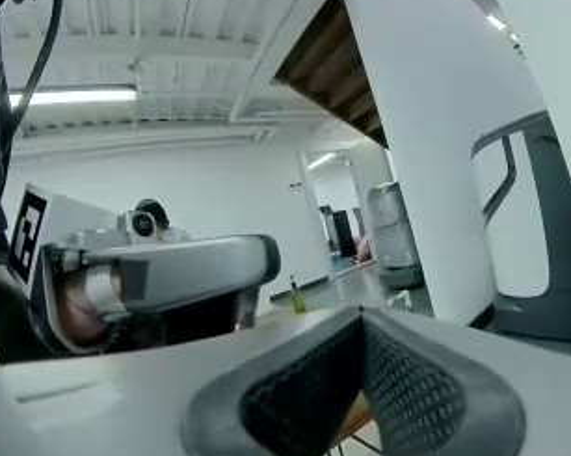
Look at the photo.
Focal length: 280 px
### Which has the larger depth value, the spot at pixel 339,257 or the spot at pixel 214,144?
the spot at pixel 339,257

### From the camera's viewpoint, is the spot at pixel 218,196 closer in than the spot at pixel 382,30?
no

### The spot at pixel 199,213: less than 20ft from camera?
yes

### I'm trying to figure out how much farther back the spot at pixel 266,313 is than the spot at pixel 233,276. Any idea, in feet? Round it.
12ft

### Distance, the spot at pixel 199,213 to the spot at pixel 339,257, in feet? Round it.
8ft

